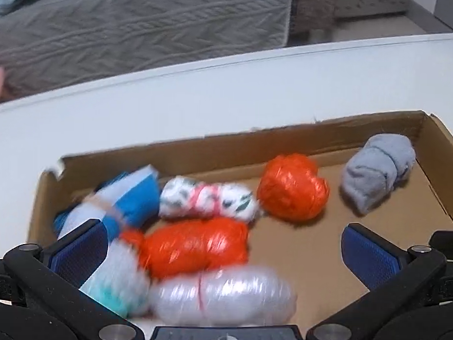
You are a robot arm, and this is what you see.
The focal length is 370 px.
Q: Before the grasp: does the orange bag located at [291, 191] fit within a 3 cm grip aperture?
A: No
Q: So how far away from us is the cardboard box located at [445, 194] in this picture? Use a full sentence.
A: The cardboard box located at [445, 194] is at a depth of 24.9 cm.
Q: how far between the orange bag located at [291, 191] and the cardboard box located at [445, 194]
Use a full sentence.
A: A string stretched from the orange bag located at [291, 191] to the cardboard box located at [445, 194] would measure 13.1 cm.
